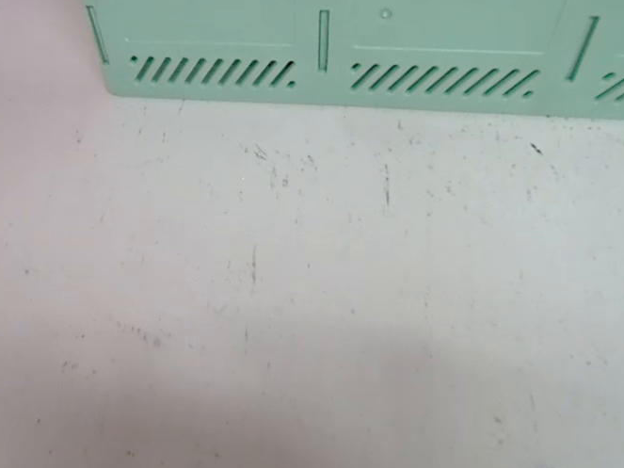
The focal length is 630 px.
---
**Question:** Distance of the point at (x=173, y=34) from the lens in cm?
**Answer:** ~20.7 centimetres

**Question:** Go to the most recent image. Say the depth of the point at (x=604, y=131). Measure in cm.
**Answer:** ~22.9 centimetres

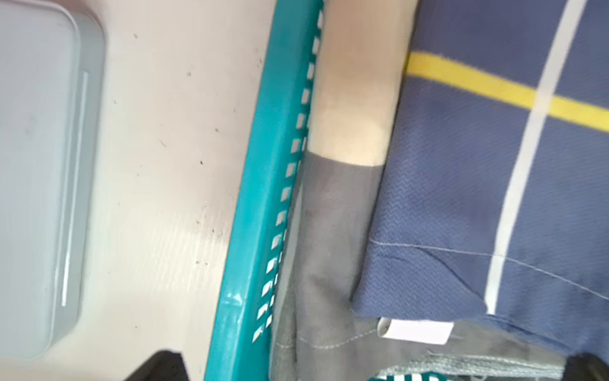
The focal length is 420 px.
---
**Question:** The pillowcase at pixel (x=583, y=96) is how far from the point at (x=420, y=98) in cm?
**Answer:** ~7.8 centimetres

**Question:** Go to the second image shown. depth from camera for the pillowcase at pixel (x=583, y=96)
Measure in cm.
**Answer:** ~17.1 centimetres

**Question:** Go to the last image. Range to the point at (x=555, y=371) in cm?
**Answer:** ~21.1 centimetres

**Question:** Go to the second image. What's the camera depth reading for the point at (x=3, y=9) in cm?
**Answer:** ~25.4 centimetres

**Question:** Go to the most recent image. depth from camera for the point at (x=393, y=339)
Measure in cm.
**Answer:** ~20.3 centimetres

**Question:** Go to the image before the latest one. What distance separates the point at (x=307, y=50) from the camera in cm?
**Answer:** ~21.1 centimetres

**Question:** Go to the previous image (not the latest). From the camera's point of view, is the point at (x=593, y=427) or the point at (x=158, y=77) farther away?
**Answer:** The point at (x=158, y=77)

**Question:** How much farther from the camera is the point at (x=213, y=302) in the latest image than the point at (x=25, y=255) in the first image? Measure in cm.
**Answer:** 10.9 centimetres

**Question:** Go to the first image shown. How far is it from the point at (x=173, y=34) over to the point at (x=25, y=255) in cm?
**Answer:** ~8.5 centimetres

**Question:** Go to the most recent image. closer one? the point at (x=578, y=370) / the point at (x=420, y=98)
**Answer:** The point at (x=578, y=370)

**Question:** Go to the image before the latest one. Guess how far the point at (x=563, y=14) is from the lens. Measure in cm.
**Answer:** ~19.8 centimetres

